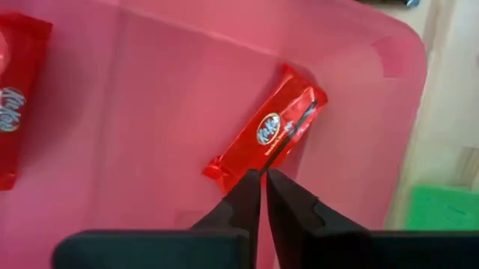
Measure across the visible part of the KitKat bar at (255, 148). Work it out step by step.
Real span ≈ 8.5 cm
Opposite edges: (223, 191), (308, 81)
Apparent span = √((308 − 223)² + (191 − 81)²) = 139 px
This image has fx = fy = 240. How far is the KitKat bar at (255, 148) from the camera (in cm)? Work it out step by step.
Depth = focal length × real span / apparent span = 240 × 8.5 / 139 = 14.7 cm
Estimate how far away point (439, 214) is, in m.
0.201
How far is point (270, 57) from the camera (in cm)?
15.3
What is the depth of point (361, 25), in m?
0.167
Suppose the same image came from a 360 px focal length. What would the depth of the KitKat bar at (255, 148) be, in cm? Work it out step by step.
Depth = focal length × real span / apparent span = 360 × 8.5 / 139 = 22.0 cm
